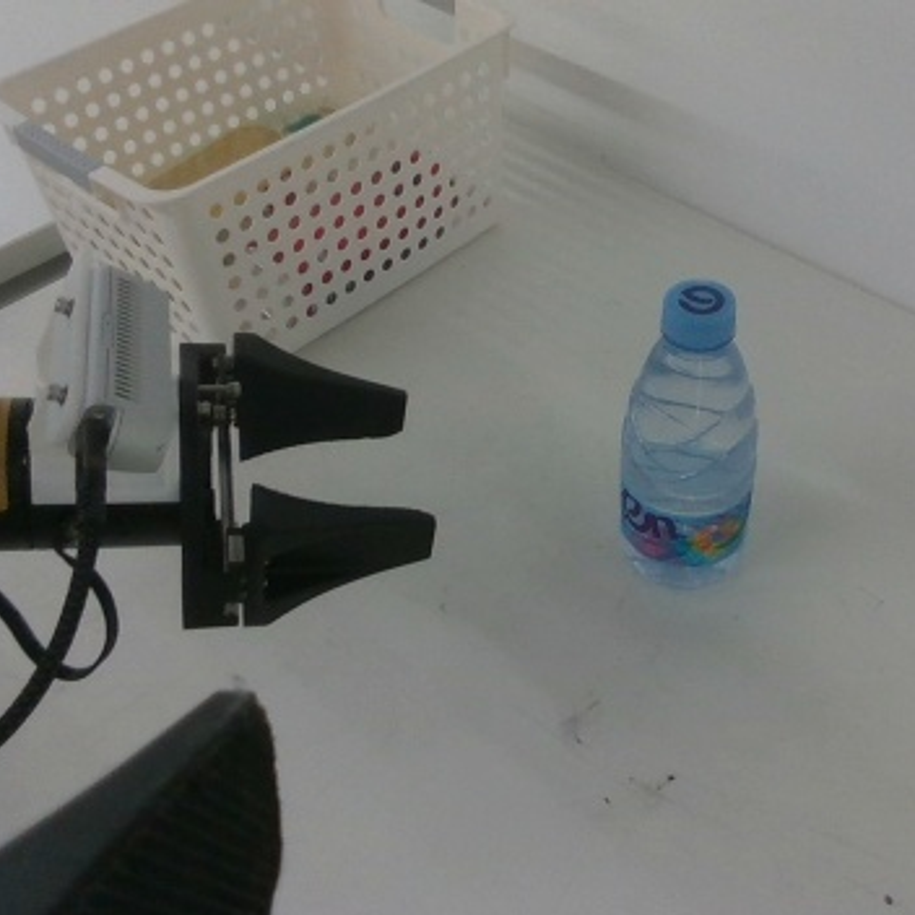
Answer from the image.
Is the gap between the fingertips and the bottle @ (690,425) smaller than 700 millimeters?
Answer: Yes.
